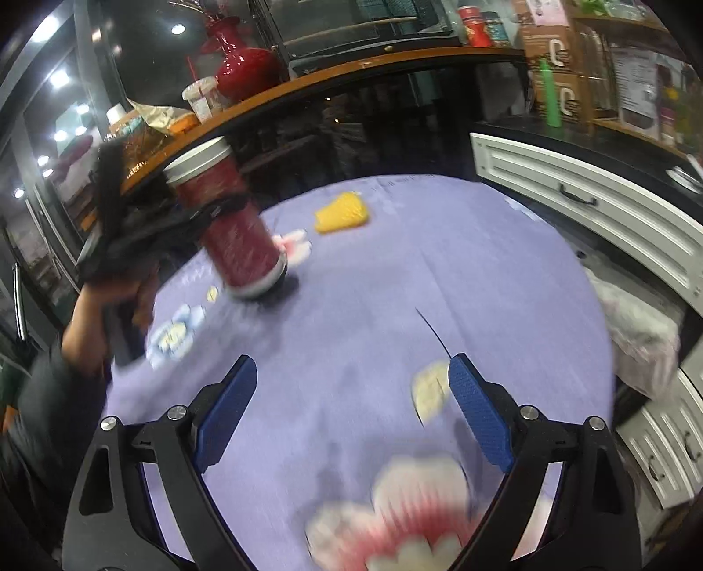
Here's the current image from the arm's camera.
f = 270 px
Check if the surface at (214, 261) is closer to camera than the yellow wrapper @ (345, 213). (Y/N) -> Y
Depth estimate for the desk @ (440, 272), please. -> Roughly 27.9 centimetres
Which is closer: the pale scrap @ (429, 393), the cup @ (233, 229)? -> The pale scrap
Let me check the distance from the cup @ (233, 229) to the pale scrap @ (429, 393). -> Roughly 22.4 centimetres
